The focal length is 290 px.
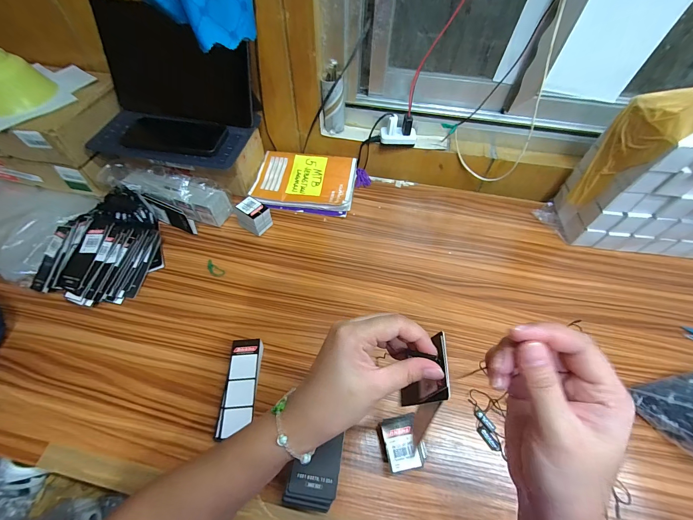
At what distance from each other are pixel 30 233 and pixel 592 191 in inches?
37.77

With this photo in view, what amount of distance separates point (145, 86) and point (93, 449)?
2.042 ft

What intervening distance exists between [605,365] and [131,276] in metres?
0.593

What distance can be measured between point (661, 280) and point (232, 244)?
77.2 cm

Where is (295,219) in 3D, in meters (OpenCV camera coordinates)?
(-0.102, -0.081, 0.586)

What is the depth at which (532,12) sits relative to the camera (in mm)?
470

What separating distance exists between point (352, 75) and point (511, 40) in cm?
28.1

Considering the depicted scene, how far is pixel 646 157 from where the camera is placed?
0.418 metres

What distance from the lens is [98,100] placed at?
0.551 m

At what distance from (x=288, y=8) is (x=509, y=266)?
56.2cm

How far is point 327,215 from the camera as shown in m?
0.592

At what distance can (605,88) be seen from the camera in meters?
0.530

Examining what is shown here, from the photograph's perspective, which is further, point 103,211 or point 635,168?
point 103,211

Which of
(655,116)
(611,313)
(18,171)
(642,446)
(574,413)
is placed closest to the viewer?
(574,413)

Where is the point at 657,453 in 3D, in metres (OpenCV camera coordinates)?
(0.389, 0.242, 0.368)

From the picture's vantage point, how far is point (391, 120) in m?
0.572

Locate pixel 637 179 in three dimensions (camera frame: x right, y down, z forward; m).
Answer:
(0.428, -0.118, 0.433)

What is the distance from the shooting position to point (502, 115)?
588mm

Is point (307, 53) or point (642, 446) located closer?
point (642, 446)

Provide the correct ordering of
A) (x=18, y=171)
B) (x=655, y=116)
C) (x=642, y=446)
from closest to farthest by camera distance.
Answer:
(x=642, y=446)
(x=655, y=116)
(x=18, y=171)

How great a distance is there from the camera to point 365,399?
211 mm

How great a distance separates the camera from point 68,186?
1.928 ft

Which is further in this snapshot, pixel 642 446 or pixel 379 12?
pixel 379 12
